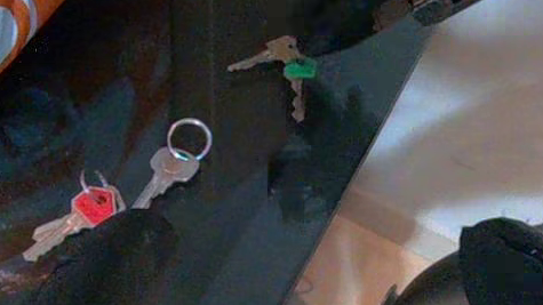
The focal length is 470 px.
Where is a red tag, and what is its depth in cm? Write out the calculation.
Location: (96, 206)
Endpoints: (81, 214), (113, 192)
Size in pixels = sqrt((113 - 81)^2 + (214 - 192)^2) = 39 px
True size ≈ 1.9 cm
Depth = focal length * true size / size in pixels = 470 * 1.9 / 39 = 22.9 cm
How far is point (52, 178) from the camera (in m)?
0.24
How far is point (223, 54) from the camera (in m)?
0.29
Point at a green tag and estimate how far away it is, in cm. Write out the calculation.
Location: (302, 69)
Endpoints: (283, 69), (315, 68)
Size in pixels = sqrt((315 - 283)^2 + (69 - 68)^2) = 32 px
True size ≈ 2.0 cm
Depth = focal length * true size / size in pixels = 470 * 2.0 / 32 = 29.4 cm
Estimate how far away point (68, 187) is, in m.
0.24
